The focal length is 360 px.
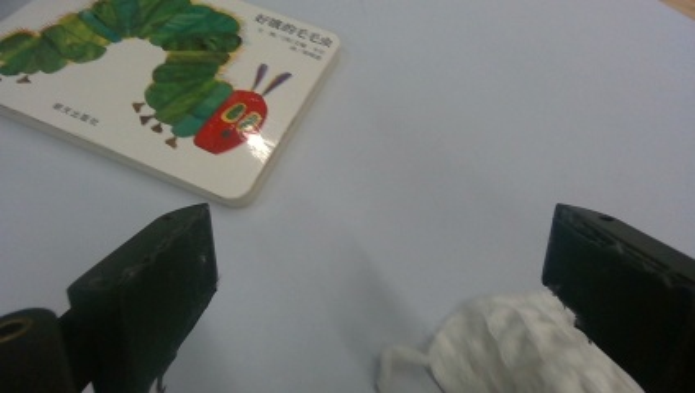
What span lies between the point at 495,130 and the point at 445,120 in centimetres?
3.0

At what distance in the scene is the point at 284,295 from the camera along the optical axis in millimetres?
154

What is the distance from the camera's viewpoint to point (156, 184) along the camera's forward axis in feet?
0.577

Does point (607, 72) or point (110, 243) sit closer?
point (110, 243)

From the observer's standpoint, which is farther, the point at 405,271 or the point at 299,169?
the point at 299,169

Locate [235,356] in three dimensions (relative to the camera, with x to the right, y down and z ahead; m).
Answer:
(-0.045, 0.064, 0.142)

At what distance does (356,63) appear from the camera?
0.737ft

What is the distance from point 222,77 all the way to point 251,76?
1.6 centimetres

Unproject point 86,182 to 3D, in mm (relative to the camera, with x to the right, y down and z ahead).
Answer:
(-128, -7, 174)

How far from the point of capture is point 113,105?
0.181 meters

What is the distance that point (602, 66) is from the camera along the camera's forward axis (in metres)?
0.238

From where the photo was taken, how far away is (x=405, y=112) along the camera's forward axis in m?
0.208

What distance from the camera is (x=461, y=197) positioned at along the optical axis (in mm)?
183

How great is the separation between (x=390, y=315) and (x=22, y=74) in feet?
0.729

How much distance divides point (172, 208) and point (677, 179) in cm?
26.8

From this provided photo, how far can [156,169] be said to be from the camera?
16.8cm

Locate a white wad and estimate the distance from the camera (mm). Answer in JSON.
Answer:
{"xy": [517, 347], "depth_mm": 132}

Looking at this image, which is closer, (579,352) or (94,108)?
(579,352)
